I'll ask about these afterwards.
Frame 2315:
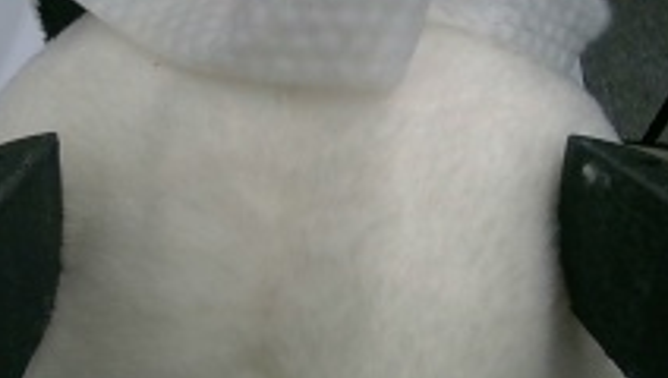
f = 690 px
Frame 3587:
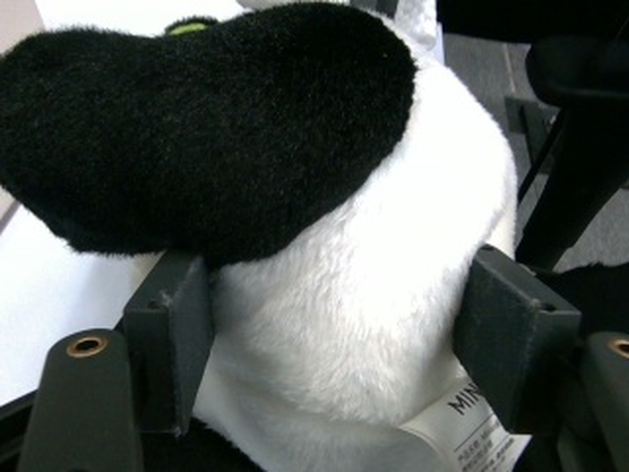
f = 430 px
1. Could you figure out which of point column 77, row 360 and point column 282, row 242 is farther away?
Farther: point column 282, row 242
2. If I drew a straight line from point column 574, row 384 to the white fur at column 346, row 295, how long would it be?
Straight line: 3.9 centimeters.
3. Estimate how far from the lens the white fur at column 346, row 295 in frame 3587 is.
Its depth is about 8.3 centimeters.
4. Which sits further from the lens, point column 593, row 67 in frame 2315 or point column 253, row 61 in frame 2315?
Point column 593, row 67 in frame 2315 is the more distant one.
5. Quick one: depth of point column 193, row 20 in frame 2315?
That's 11.2 centimeters.
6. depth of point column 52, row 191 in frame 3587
8.8 centimeters from the camera.
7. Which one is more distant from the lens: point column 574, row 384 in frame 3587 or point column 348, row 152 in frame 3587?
Point column 348, row 152 in frame 3587 is the farther one.
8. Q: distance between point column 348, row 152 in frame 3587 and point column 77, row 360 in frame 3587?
Just about 6.5 centimeters.
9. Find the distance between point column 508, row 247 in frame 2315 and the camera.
Depth: 9.1 centimeters.
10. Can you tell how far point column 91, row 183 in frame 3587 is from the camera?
It's roughly 8.8 centimeters from the lens.
